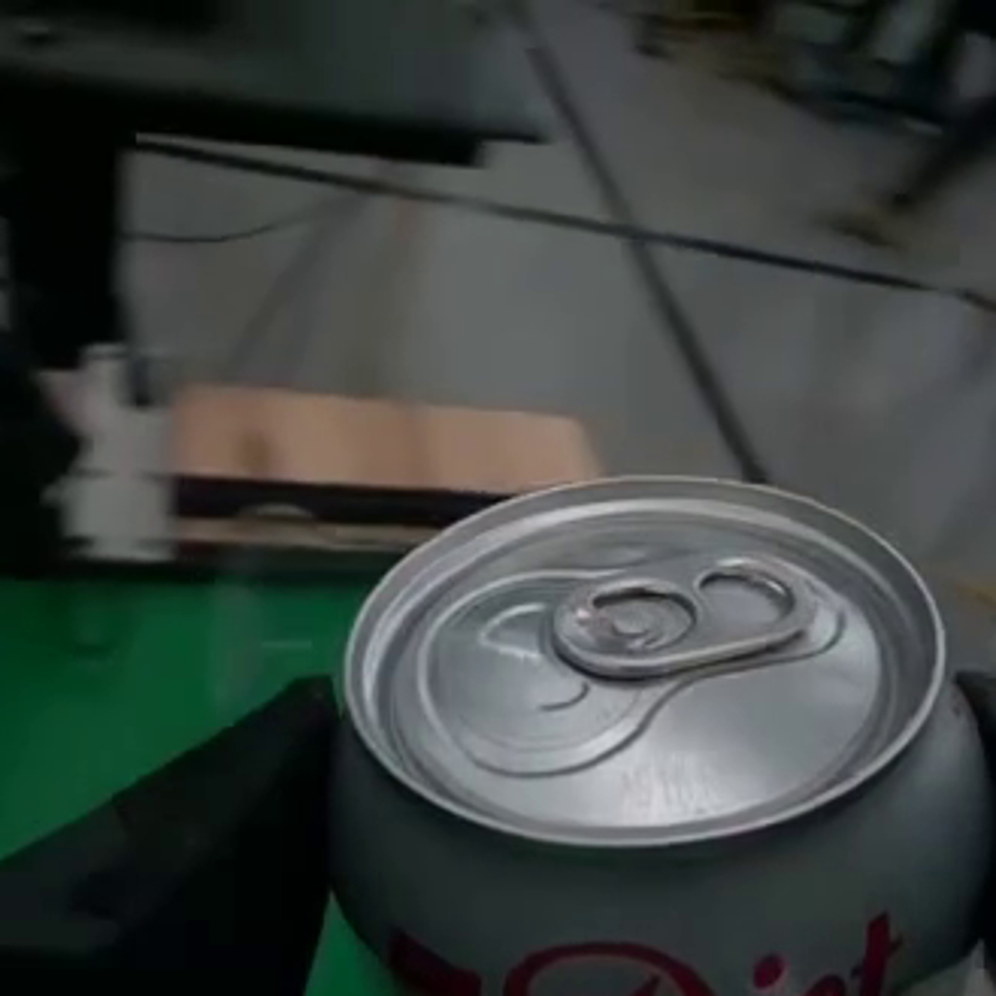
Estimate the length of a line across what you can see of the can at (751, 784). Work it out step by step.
Real size ≈ 5.9 cm
Edges: (334, 784), (985, 784)
Size in the image = 985 - 334 = 651 px
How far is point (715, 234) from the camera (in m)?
2.831
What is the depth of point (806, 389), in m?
2.453
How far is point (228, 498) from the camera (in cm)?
62.4
